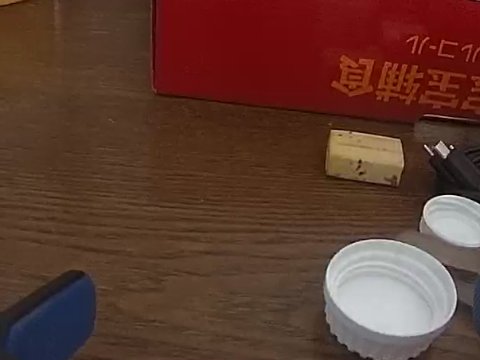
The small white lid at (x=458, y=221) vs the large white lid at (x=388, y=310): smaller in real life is the small white lid.
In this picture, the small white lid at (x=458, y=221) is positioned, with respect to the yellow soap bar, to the right.
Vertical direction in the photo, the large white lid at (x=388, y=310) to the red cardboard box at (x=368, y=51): up.
